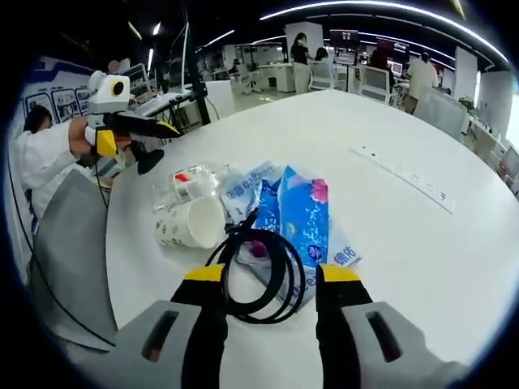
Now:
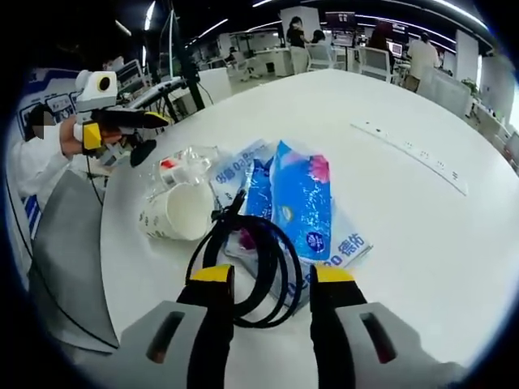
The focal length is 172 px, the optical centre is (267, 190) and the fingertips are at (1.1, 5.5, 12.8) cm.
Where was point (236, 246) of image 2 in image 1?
[247, 255]
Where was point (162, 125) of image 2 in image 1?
[172, 136]
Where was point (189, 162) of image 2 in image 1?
[203, 178]
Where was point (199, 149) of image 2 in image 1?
[210, 166]
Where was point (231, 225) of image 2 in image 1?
[244, 237]
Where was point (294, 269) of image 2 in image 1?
[299, 274]
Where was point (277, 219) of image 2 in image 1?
[284, 233]
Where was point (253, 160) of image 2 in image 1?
[261, 180]
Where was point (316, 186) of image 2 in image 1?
[316, 206]
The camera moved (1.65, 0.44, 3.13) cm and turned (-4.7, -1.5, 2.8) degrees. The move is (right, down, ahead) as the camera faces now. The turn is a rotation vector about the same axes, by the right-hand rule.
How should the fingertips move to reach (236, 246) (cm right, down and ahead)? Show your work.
Match in image 1: (247, 255)
Lens distortion: small
Without the rotation = (247, 255) rotated by (4.7, 1.5, -2.8) degrees = (255, 240)
Parallax in x = 255 - 236 = 19 px
Pixels from centre = 255 - 267 = -12 px
Depth = (focal length * move right - pixels from centre * move ahead) / parallax = (172 * 1.65 - (-12) * 3.13) / 19 = (283.8 - (-37.56)) / 19 = 321.36 / 19 = 16.9 cm
Right of the camera ≈ -3.3 cm
Down from the camera ≈ 5.9 cm
From the fingertips = (right, down, depth) - fingertips = (-3.3, 5.9, 16.9) - (1.1, 5.5, 12.8) = (-4.4, 0.4, 4.1) cm
Would closing now pinch that exact spot? no
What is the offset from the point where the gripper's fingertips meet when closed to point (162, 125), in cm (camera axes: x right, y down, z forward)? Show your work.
Match in image 1: (172, 136)
Lens distortion: too large to triangulate
Depth by eye ≈ 21.8 cm
Right of the camera ≈ -16.5 cm
Down from the camera ≈ -10.2 cm
From the fingertips = (right, down, depth) - fingertips = (-16.5, -10.2, 21.8) - (1.1, 5.5, 12.8) = (-17.6, -15.7, 9.0) cm
Would closing now pinch that exact spot? no
